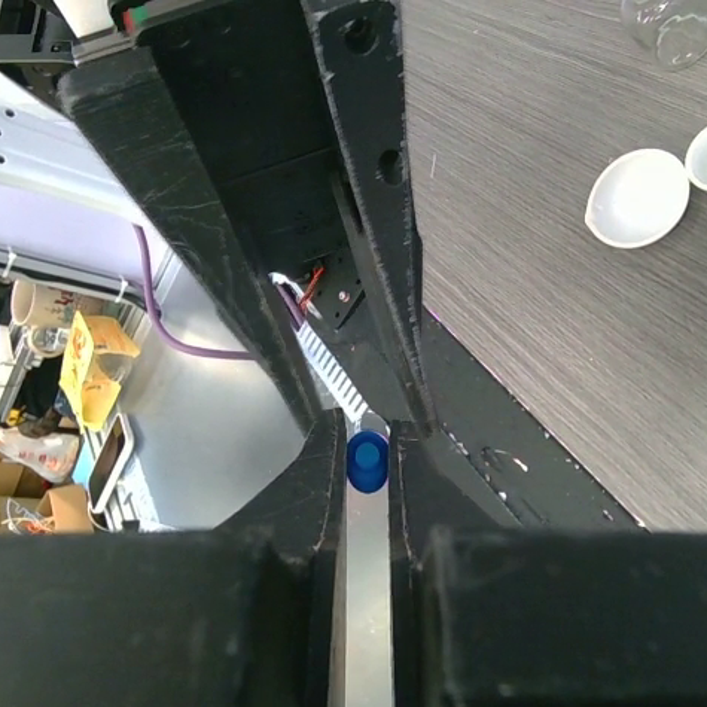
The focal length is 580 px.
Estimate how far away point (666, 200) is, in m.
0.365
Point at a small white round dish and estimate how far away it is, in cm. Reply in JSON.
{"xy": [639, 200], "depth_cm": 37.9}
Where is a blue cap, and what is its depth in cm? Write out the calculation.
Position in the image: (368, 450)
Edges: (367, 430), (367, 493)
Span in the image = 493 - 430 = 63 px
Actual span: about 1.4 cm
Depth = focal length * actual span / span in the image = 580 * 1.4 / 63 = 12.9 cm
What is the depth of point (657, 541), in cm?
3.3
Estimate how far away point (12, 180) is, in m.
0.420
